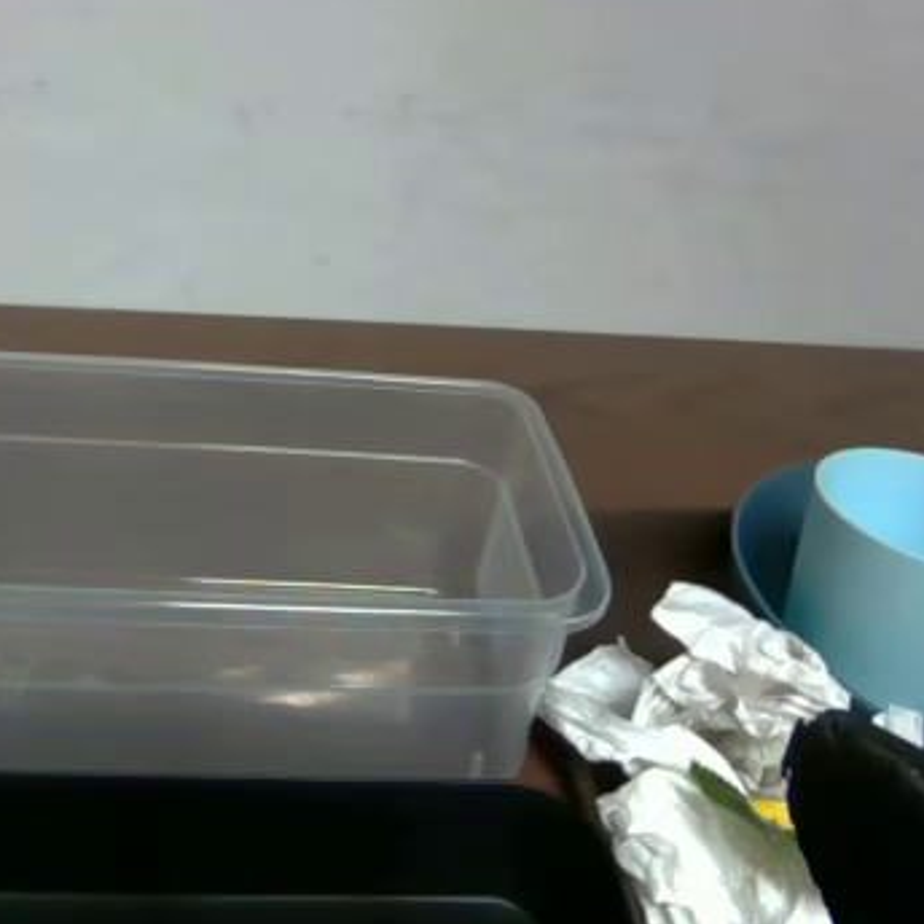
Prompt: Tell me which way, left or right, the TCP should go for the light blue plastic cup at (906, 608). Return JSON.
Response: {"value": "right"}

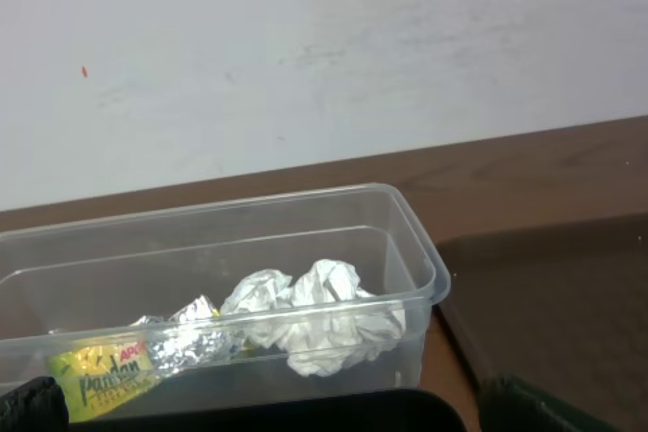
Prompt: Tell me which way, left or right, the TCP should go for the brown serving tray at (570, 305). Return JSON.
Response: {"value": "right"}

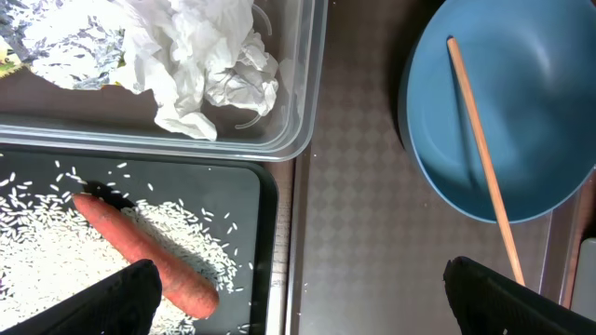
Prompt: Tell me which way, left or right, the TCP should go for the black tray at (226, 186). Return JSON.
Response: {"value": "left"}

